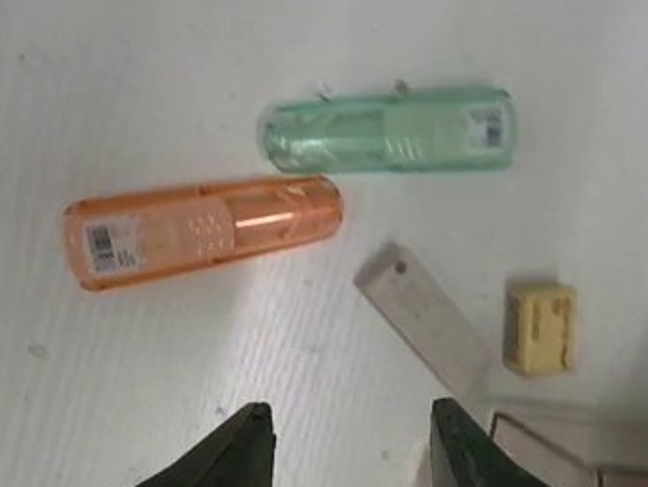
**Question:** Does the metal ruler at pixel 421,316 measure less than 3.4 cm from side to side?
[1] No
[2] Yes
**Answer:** 2

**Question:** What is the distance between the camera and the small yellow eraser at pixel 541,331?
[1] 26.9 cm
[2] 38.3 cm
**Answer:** 1

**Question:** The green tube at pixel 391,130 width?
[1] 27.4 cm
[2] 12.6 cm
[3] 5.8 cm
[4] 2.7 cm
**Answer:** 4

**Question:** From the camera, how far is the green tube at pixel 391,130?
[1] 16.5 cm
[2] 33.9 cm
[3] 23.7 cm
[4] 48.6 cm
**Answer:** 3

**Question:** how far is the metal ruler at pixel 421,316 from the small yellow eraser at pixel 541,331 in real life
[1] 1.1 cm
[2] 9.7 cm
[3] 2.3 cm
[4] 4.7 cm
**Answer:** 4

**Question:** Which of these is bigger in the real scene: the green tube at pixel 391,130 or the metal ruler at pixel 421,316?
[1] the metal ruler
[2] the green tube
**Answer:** 2

